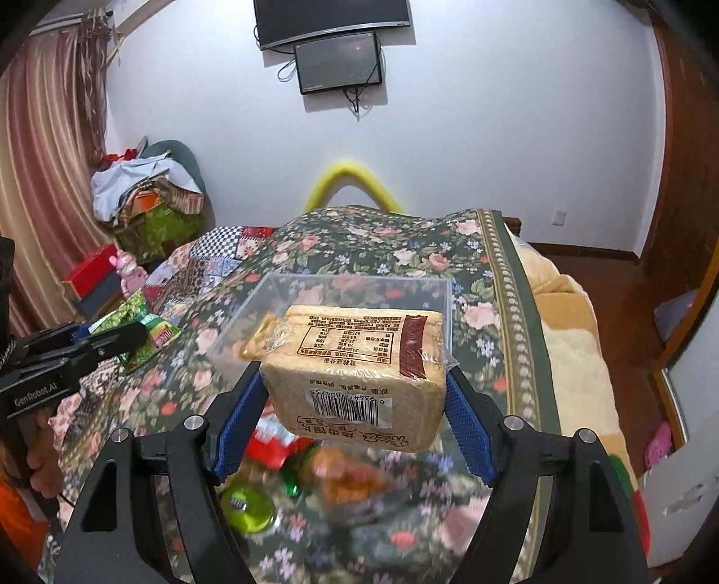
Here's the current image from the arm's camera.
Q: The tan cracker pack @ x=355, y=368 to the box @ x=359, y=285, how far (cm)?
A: The distance from the tan cracker pack @ x=355, y=368 to the box @ x=359, y=285 is 27.0 centimetres.
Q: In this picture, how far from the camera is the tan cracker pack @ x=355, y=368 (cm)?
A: From the viewpoint of this photo, the tan cracker pack @ x=355, y=368 is 9.5 centimetres away.
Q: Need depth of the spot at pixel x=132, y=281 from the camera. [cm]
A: Relative to the camera, the spot at pixel x=132, y=281 sits at a depth of 82.7 centimetres.
